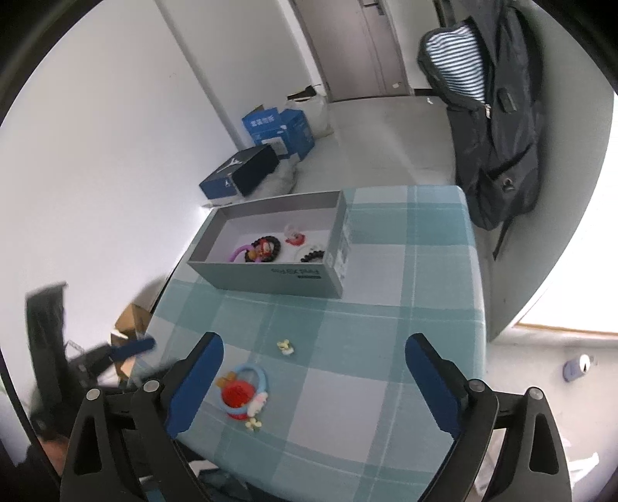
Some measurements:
Query: I wonder if the spot at (x=254, y=166) is further away from the camera than the charm @ (x=265, y=247). Write 1 for yes and 0 for no.
Result: 1
Query: I wonder if the grey open box @ (x=270, y=276) is further away from the camera than the spot at (x=240, y=144). Write 1 for yes and 0 for no.
Result: 0
Query: I wonder if the spot at (x=146, y=153) is further away from the camera than the spot at (x=351, y=209). Write 1 for yes and 0 for no.
Result: 1
Query: I wonder if the spot at (x=269, y=119) is further away from the camera than the spot at (x=313, y=429). Write 1 for yes and 0 for no.
Result: 1
